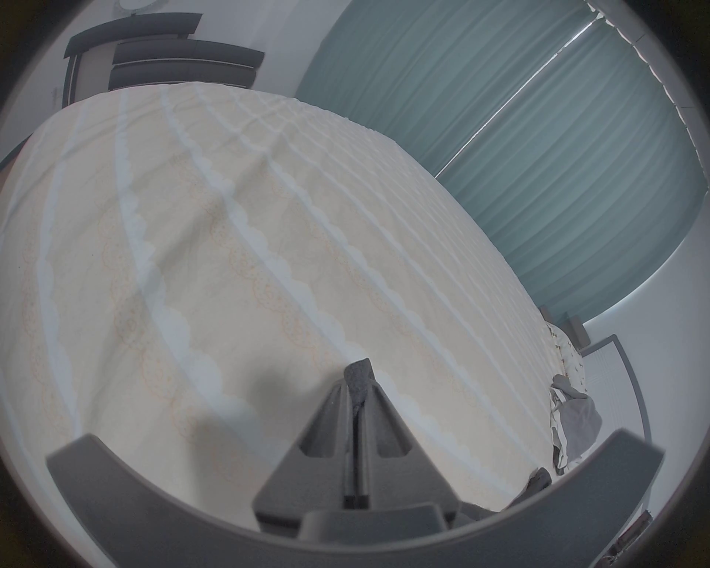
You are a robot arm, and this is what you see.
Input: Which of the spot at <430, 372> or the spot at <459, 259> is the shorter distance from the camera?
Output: spot at <430, 372>
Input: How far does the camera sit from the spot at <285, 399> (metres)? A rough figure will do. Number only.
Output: 0.09
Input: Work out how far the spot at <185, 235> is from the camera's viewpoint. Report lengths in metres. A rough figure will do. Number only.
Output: 0.10
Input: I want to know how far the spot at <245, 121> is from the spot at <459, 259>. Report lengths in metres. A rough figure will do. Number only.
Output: 0.45
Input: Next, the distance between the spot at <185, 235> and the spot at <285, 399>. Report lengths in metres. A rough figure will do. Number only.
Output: 0.12
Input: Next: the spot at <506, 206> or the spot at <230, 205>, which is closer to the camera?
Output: spot at <230, 205>
